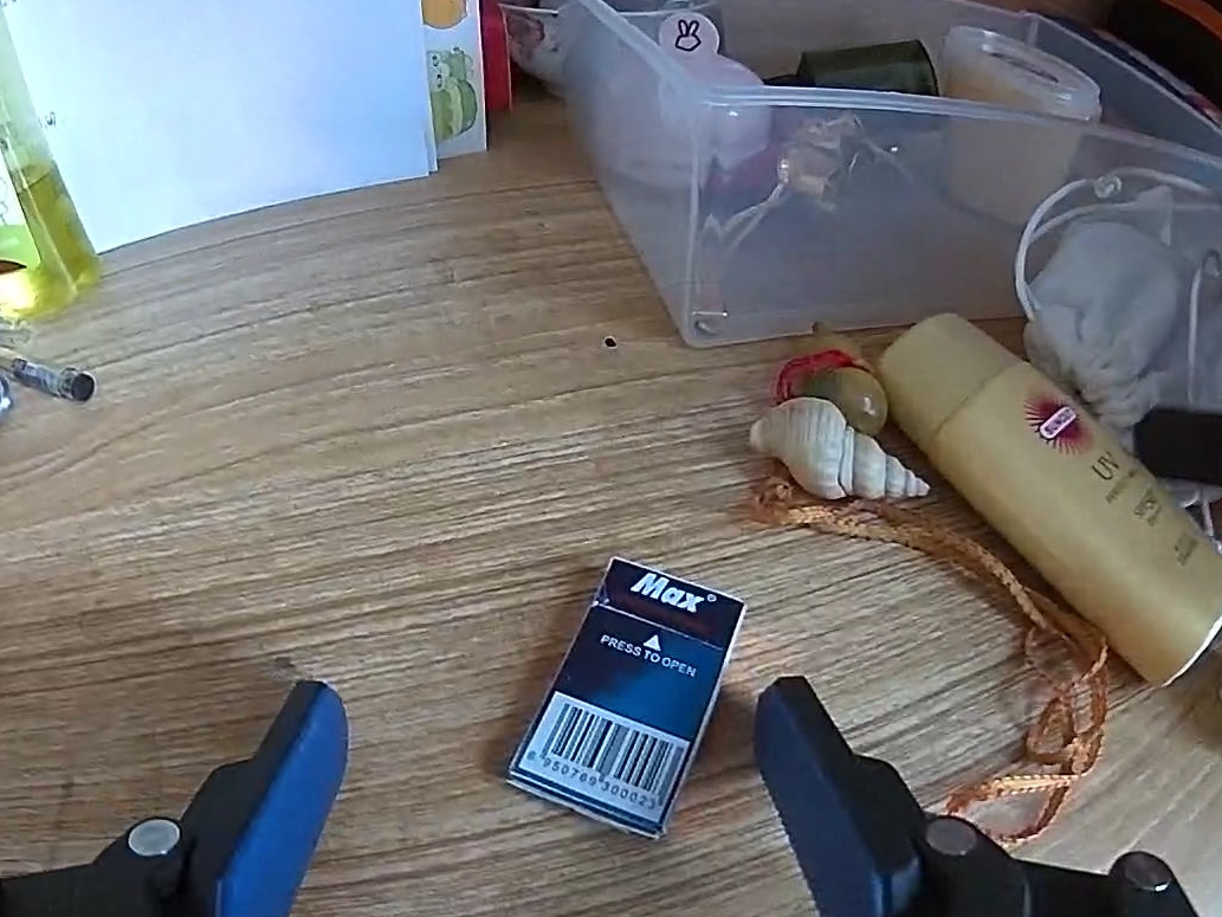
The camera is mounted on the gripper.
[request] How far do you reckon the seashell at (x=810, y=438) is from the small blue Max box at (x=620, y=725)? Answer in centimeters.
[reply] 7.2 cm
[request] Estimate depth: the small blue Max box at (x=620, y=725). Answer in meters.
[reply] 0.114 m
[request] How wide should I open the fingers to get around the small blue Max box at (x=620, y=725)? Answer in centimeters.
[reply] 2.6 cm
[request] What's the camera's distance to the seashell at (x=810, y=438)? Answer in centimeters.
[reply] 14.4 cm
